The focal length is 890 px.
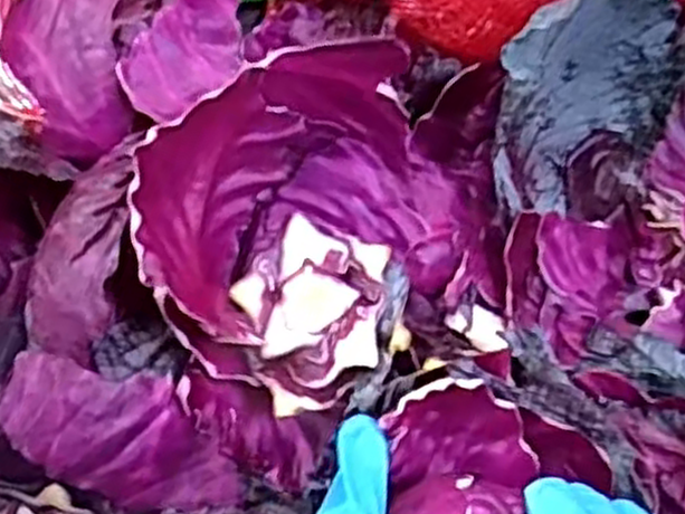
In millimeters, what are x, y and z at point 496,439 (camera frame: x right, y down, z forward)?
(63, 75, 365)

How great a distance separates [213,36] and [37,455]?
199mm

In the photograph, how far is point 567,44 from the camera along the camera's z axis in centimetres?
40.9

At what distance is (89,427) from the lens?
35.3cm

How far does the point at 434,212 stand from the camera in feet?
1.347

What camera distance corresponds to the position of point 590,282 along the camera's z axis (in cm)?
40.9

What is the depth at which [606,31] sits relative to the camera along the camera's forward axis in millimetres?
411

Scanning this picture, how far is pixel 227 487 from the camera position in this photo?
1.253ft

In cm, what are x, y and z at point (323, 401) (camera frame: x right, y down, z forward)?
(-0.8, 5.8, 35.8)

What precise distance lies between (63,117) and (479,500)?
26.0 centimetres

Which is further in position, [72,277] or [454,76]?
[454,76]

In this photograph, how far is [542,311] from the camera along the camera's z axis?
1.332 ft

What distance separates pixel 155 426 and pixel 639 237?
230 mm

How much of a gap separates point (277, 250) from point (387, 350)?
65 millimetres

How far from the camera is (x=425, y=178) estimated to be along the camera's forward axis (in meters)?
0.423

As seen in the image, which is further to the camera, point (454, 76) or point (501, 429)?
point (454, 76)

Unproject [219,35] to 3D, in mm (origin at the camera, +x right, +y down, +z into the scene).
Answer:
(-57, -102, 412)

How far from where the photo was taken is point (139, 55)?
1.328 ft

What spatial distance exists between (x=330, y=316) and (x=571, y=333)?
11.4 cm

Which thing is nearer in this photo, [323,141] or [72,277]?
[72,277]
